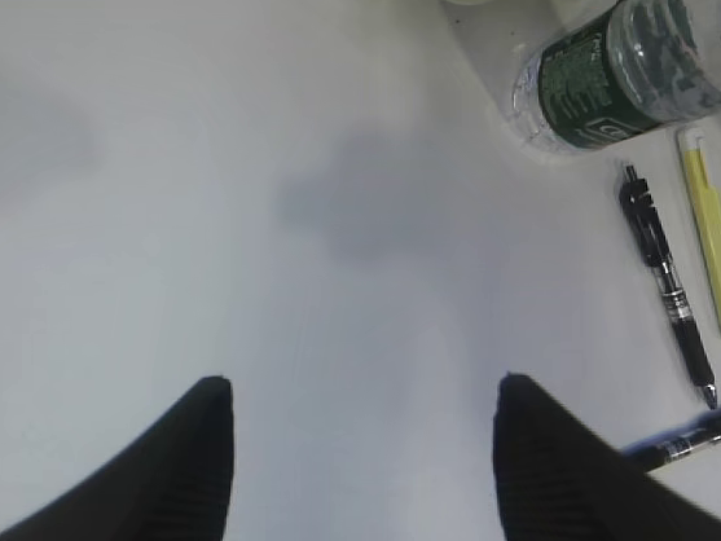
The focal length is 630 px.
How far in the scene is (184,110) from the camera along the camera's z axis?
28.7cm

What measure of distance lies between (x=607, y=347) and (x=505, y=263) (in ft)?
0.253

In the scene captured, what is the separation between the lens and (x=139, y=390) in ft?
0.917

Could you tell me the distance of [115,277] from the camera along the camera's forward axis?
27.7cm

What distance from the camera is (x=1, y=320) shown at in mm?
264

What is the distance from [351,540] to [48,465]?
5.50 inches

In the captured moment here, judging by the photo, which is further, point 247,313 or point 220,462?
point 247,313

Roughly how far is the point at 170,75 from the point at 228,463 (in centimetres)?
21.9

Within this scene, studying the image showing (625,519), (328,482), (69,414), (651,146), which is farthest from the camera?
(651,146)

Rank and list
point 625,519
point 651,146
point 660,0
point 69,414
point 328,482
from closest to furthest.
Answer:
1. point 625,519
2. point 660,0
3. point 69,414
4. point 328,482
5. point 651,146

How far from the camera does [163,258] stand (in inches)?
11.16

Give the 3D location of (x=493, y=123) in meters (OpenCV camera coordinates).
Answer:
(0.070, -0.077, 0.335)

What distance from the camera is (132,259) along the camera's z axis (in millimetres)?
279

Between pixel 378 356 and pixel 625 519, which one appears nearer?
pixel 625 519

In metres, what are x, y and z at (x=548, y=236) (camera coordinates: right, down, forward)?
(0.101, -0.018, 0.343)

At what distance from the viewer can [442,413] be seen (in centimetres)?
32.3

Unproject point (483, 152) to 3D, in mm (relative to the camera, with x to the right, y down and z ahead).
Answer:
(64, -62, 333)

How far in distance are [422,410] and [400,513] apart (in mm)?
50

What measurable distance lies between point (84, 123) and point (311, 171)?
101 millimetres

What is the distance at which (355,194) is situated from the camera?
12.25 inches

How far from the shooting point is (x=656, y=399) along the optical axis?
1.189 feet

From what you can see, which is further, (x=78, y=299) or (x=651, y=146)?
(x=651, y=146)

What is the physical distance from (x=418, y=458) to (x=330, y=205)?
0.133m
